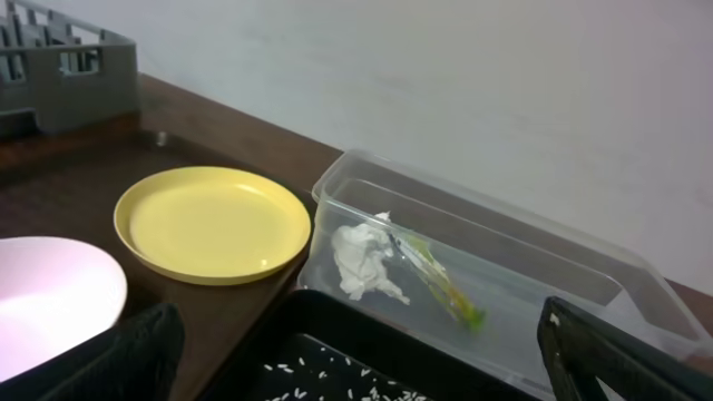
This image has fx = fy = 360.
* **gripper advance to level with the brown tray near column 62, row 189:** 25 centimetres
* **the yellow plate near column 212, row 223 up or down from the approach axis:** down
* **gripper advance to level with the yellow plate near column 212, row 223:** 26 centimetres
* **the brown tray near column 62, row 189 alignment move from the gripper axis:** left: 29 centimetres and down: 7 centimetres
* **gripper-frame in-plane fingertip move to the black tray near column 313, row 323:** left: 3 centimetres and down: 14 centimetres
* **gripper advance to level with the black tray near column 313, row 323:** 15 centimetres
